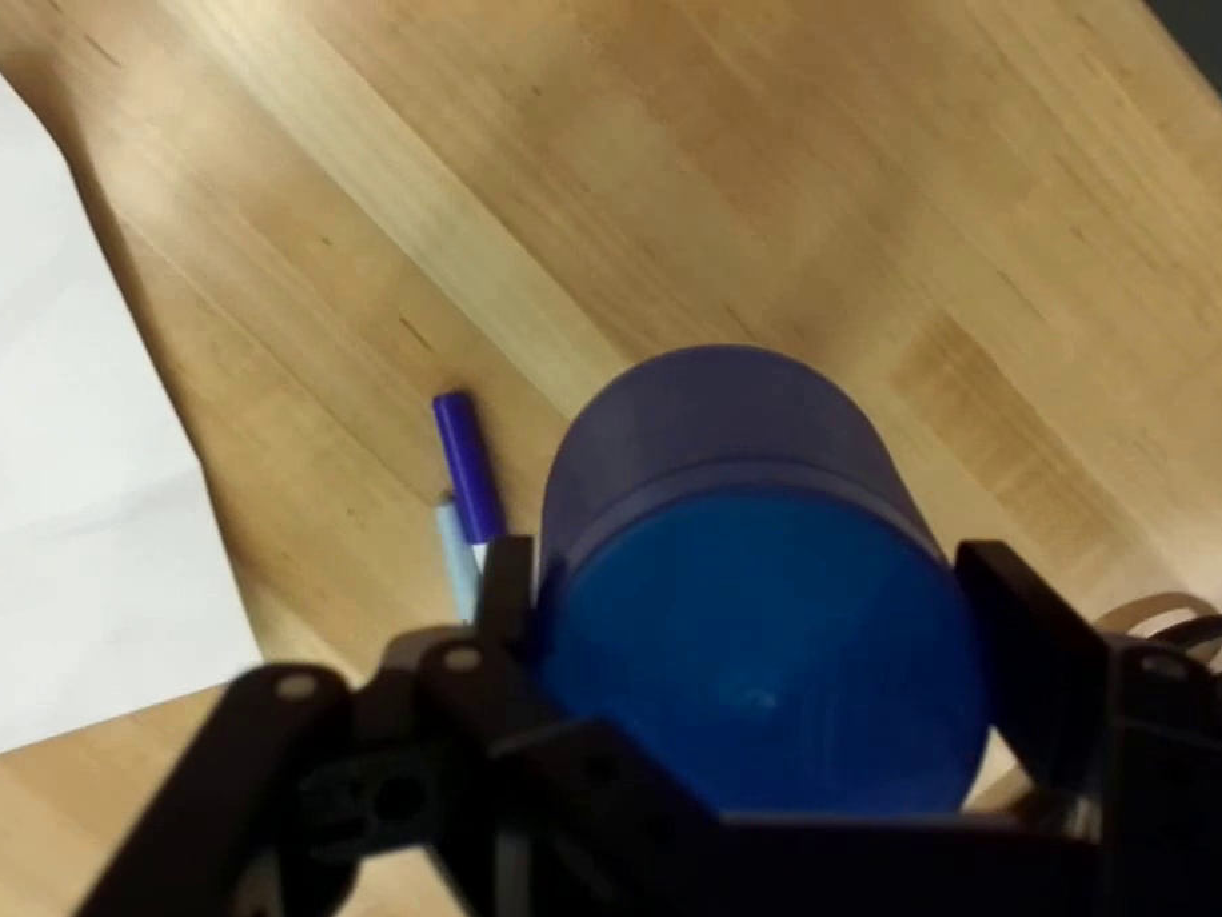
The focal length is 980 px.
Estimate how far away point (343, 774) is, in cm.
10.8
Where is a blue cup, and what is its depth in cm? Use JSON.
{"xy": [757, 622], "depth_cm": 13.1}
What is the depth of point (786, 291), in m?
0.294
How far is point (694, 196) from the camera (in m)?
0.289
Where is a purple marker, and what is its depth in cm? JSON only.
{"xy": [454, 411], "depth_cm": 29.1}
